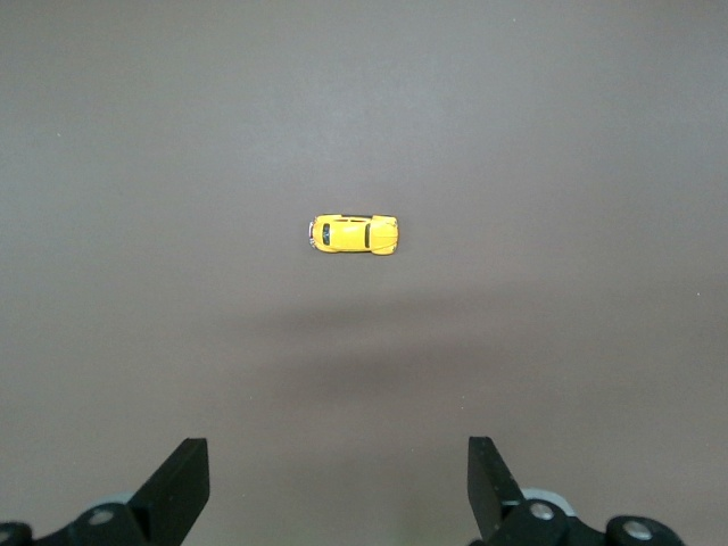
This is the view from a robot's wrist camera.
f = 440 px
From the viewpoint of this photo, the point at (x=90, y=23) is 20 inches away.
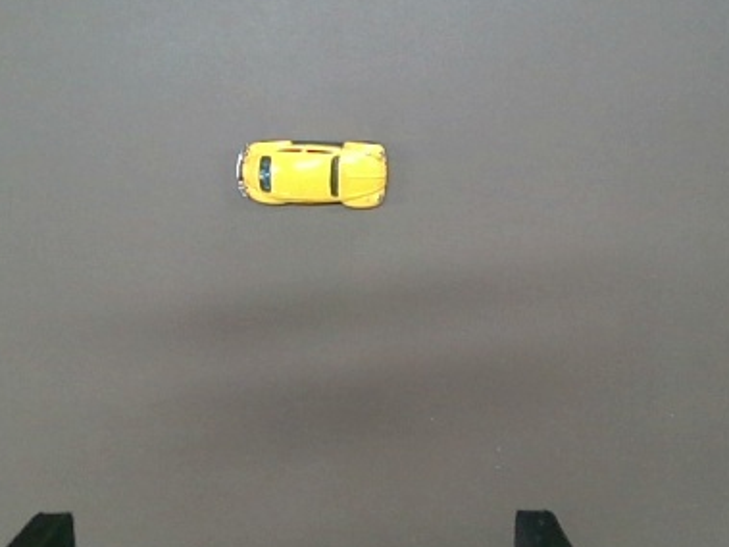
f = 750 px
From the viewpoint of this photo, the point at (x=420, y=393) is 24 inches away.
